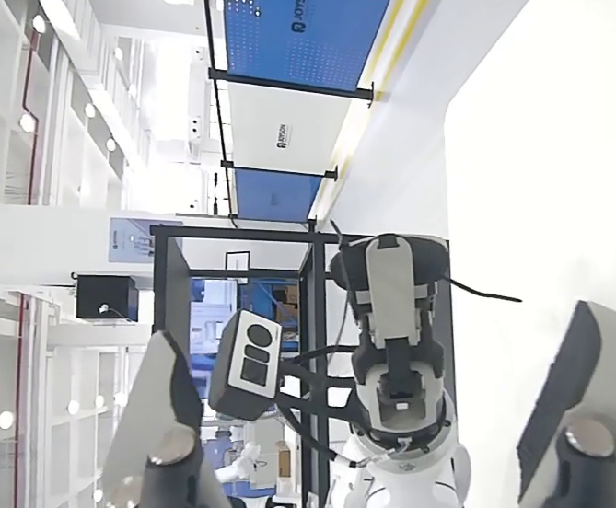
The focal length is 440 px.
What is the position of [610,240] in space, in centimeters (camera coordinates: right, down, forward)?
(25.0, -1.1, 33.4)

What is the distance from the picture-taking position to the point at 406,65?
2644 mm

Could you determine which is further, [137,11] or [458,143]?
[137,11]

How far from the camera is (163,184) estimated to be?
550.5cm

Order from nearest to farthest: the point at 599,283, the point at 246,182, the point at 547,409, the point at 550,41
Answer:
the point at 547,409 < the point at 599,283 < the point at 550,41 < the point at 246,182

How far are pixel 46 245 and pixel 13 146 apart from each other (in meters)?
1.478

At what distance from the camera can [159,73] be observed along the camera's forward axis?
5.468 meters

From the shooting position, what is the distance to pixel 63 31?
432.3 cm

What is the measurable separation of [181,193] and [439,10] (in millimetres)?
3981

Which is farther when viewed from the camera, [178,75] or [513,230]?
[178,75]

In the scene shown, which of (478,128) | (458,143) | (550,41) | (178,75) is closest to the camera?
(550,41)

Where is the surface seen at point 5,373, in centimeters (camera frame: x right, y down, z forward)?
(-261.7, 105.7, 411.9)

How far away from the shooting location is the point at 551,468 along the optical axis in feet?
0.218

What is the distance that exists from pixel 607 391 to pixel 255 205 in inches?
186.08

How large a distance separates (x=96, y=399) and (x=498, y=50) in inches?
225.89

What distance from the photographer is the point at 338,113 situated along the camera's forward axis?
3.384m

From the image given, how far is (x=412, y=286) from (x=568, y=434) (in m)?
0.130

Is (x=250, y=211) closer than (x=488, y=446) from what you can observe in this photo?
No

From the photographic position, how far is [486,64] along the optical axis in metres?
0.562

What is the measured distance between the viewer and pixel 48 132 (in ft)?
14.035

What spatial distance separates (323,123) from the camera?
351.2 cm

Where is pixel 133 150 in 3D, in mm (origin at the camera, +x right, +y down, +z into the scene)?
(-1941, -1108, 5350)

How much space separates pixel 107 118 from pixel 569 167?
17.879 feet
